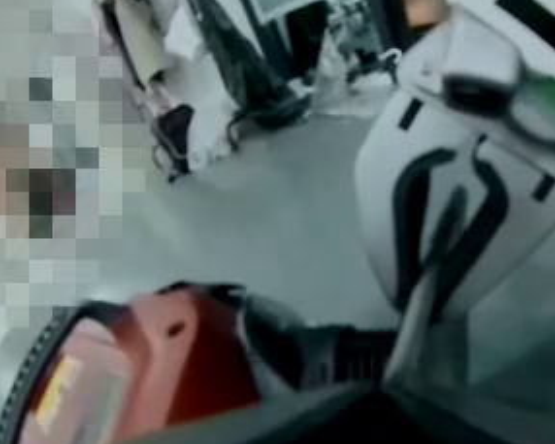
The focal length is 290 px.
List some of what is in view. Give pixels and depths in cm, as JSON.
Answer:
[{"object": "dust bag", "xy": [410, 322], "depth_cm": 12.0}]

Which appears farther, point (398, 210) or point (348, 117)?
point (348, 117)

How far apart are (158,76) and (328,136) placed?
1.467m

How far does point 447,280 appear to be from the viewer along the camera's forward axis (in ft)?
0.412

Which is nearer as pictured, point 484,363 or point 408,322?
point 408,322

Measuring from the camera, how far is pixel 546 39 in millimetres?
50

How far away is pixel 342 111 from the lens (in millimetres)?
1465

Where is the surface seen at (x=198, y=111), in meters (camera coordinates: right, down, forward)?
(-0.541, -0.725, 1.961)

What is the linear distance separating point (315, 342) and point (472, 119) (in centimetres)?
14.2

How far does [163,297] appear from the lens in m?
0.207

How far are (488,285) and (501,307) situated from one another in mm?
464

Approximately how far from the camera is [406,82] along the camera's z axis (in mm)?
105

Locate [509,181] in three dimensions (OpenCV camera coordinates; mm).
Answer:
(93, -19, 94)

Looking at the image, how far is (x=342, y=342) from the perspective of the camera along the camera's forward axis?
154 millimetres

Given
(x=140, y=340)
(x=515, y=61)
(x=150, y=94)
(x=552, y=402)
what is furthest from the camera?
(x=150, y=94)

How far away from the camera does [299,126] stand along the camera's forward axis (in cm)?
169.5

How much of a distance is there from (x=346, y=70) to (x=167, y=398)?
5.352 ft

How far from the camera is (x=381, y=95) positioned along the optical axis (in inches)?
55.61
